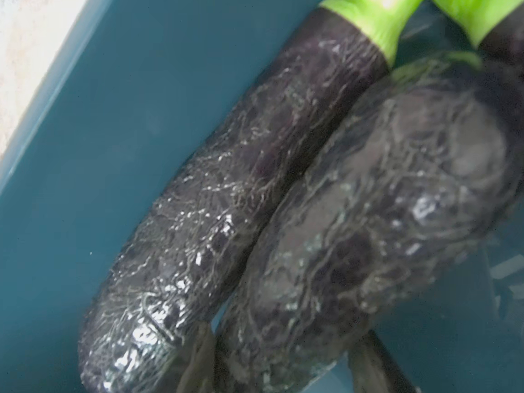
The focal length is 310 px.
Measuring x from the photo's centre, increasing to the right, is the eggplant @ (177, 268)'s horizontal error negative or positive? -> Negative.
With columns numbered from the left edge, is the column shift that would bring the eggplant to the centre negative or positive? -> Positive.
